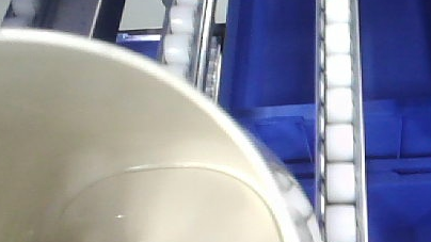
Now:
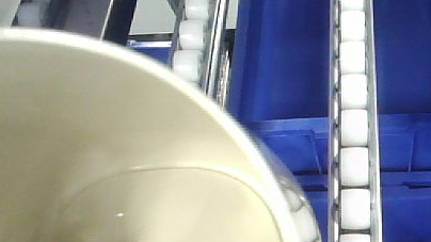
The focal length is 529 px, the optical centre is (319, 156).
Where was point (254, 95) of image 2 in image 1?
[245, 85]
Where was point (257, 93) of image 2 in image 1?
[248, 83]
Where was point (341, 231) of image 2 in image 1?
[327, 203]
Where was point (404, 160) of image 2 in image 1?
[393, 146]
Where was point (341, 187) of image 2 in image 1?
[327, 161]
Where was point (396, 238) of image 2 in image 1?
[386, 224]
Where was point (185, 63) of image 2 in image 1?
[175, 46]
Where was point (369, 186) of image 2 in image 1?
[354, 159]
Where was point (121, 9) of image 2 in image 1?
out of view
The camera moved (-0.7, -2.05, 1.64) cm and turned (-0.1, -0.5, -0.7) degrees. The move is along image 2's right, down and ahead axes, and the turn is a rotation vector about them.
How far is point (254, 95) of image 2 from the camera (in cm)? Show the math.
In image 1: (245, 85)
Lens distortion: small
Corrected for the turn = (245, 85) rotated by (0.1, 0.5, 0.7) degrees = (251, 83)
Disparity in y = 83 - 95 = -12 px
Pixels from centre = 83 - 156 = -73 px
Depth = (focal length * move down - pixels from centre * move ahead) / disparity = (529 * (-2.05) - (-73) * 1.64) / (-12) = (-1084.45 - (-119.72)) / (-12) = -964.73 / (-12) = 80.4 cm
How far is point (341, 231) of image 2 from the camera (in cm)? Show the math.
In image 1: (327, 203)
Lens distortion: small
Corrected for the turn = (327, 203) rotated by (0.1, 0.5, 0.7) degrees = (331, 202)
Disparity in y = 202 - 231 = -29 px
Pixels from centre = 202 - 156 = 46 px
Depth = (focal length * move down - pixels from centre * move ahead) / disparity = (529 * (-2.05) - 46 * 1.64) / (-29) = (-1084.45 - 75.44) / (-29) = -1159.89 / (-29) = 40.0 cm
